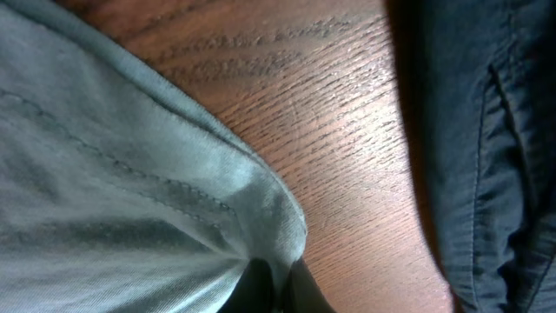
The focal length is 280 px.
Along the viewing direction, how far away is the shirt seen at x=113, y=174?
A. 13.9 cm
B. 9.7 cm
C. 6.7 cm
C. 6.7 cm

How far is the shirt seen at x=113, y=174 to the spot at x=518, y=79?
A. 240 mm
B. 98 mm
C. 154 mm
B. 98 mm

